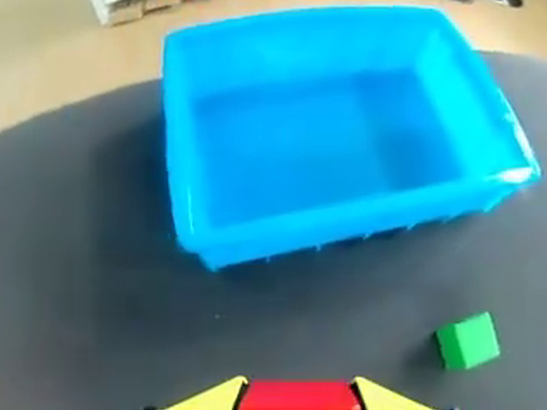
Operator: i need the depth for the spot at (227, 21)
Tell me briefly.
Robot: Estimated at 24.2 centimeters.
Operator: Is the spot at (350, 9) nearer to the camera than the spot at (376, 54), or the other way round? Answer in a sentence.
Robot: The spot at (350, 9) is closer.
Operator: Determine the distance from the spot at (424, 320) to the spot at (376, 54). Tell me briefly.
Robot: ~22.2 centimeters
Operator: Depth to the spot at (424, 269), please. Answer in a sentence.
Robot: Its depth is about 23.9 centimeters.
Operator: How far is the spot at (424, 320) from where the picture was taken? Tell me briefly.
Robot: Around 22.4 centimeters.
